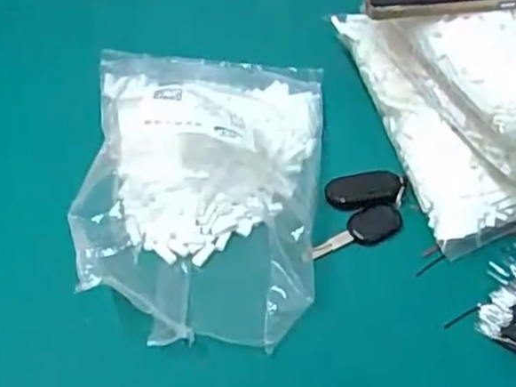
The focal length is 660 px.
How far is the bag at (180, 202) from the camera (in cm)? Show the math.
Endpoints: (191, 58), (191, 341)
Actual span ≈ 19.8 cm
Apparent span = 341 − 58 = 283 px
Depth = focal length × actual span / apparent span = 660 × 19.8 / 283 = 46.2 cm
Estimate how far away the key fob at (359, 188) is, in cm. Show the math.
Endpoints: (325, 196), (403, 182)
Actual span ≈ 6.0 cm
Apparent span = √((403 − 325)² + (196 − 182)²) = 79 px
Depth = focal length × actual span / apparent span = 660 × 6.0 / 79 = 50.1 cm
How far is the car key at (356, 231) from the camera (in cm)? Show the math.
Endpoints: (313, 248), (402, 221)
Actual span ≈ 6.8 cm
Apparent span = √((402 − 313)² + (248 − 221)²) = 93 px
Depth = focal length × actual span / apparent span = 660 × 6.8 / 93 = 48.3 cm
